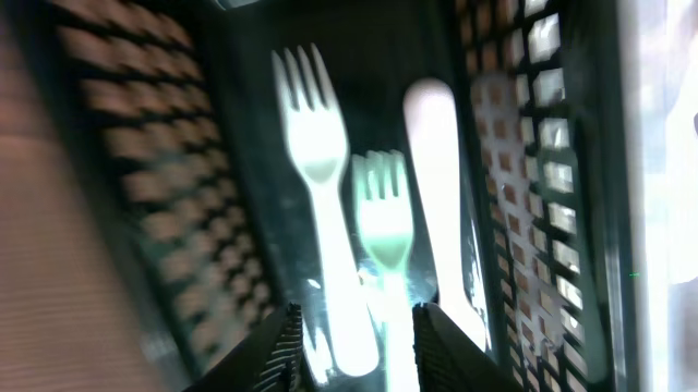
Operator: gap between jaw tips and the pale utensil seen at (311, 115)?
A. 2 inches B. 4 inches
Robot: B
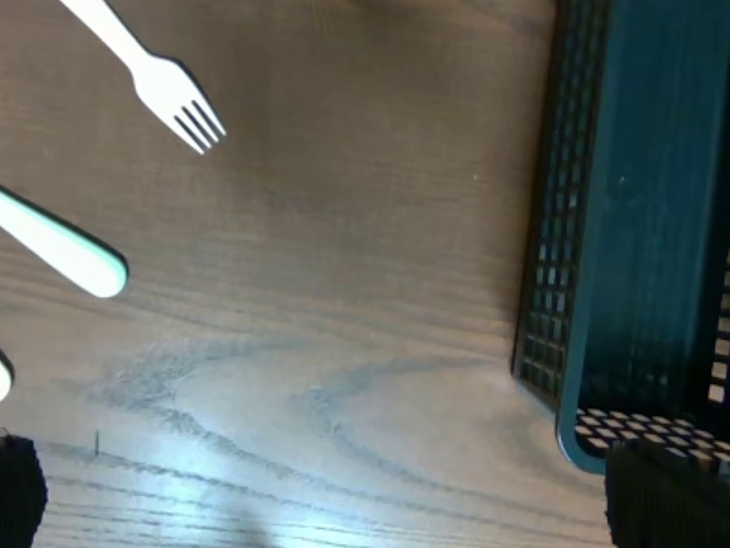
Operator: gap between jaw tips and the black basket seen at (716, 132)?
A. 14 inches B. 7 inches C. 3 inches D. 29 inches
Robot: A
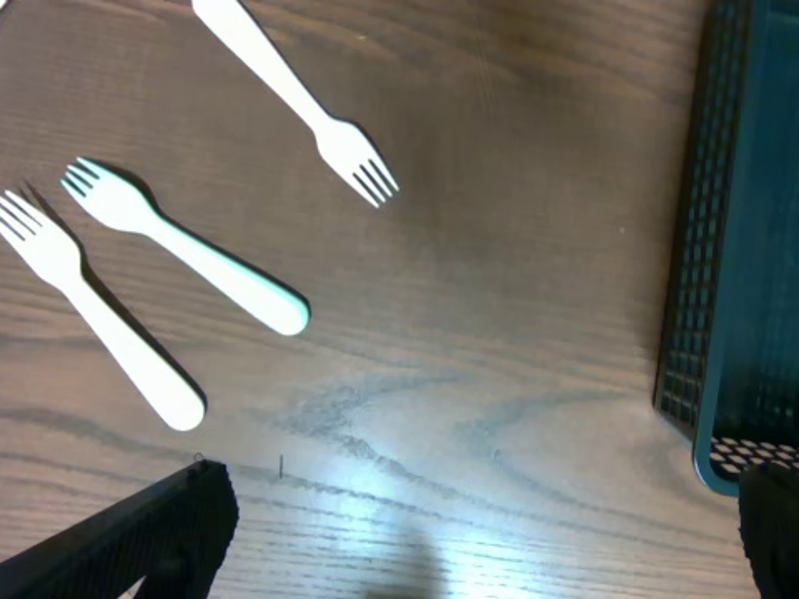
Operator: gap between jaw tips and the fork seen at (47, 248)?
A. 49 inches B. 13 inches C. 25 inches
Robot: B
